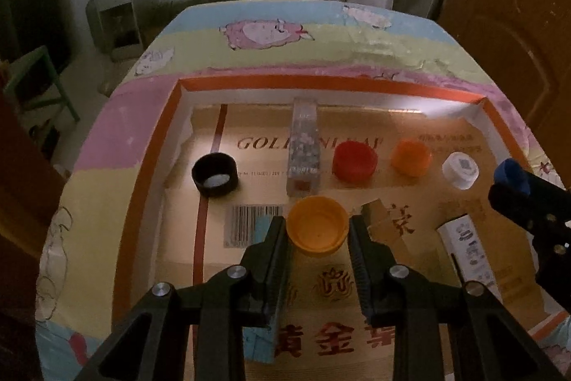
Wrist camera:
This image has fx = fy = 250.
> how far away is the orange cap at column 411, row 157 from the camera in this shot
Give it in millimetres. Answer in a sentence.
Relative to the camera, the orange cap at column 411, row 157 sits at a depth of 177 millimetres.
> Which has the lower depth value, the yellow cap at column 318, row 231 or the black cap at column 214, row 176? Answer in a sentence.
Looking at the yellow cap at column 318, row 231 and the black cap at column 214, row 176, the camera sits closer to the yellow cap.
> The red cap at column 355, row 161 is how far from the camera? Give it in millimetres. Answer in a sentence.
From the lens, the red cap at column 355, row 161 is about 167 millimetres away.
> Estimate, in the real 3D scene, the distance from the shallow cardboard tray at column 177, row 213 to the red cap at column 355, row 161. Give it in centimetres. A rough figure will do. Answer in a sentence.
The real-world distance between the shallow cardboard tray at column 177, row 213 and the red cap at column 355, row 161 is approximately 12 centimetres.
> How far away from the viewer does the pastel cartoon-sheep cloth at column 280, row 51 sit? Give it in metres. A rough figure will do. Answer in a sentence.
From where the picture was taken, the pastel cartoon-sheep cloth at column 280, row 51 is about 0.28 metres away.
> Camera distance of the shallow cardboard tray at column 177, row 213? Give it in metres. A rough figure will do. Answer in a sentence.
In camera coordinates, the shallow cardboard tray at column 177, row 213 has a depth of 0.14 metres.
